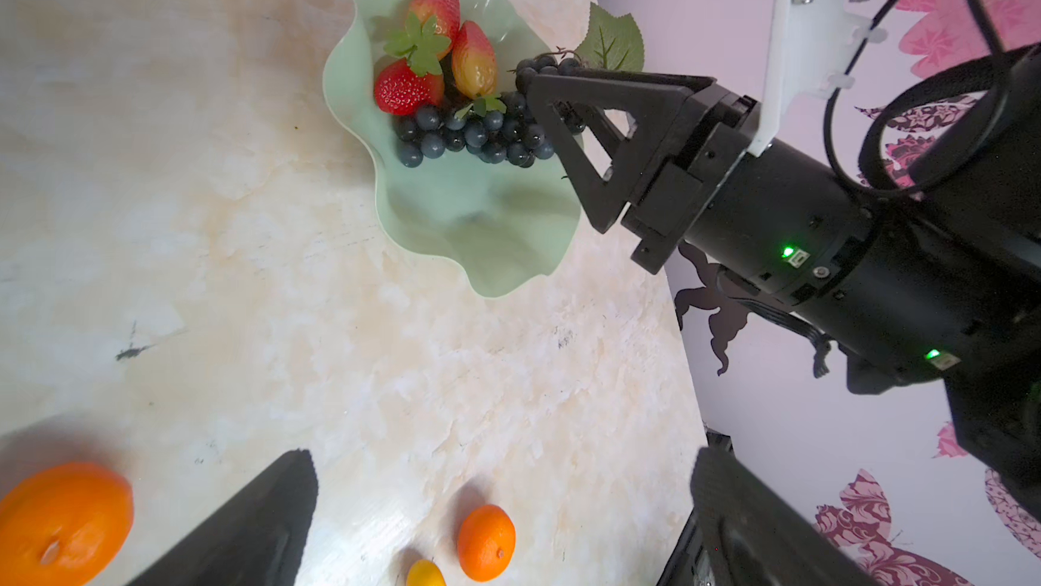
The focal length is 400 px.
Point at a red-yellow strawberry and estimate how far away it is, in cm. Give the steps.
Pixel: (472, 62)
Edge pixels: (466, 22), (479, 96)
Apparent size = sqrt((479 - 466)^2 + (96 - 22)^2) = 75 px
Real size ≈ 5.2 cm
Depth = focal length * real size / apparent size = 400 * 5.2 / 75 = 27.7 cm
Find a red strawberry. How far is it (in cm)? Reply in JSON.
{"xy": [436, 5], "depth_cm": 26.1}
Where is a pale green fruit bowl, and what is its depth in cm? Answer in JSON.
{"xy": [492, 216], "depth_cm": 34.9}
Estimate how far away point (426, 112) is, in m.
0.28
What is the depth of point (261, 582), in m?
0.08
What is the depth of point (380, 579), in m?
0.25
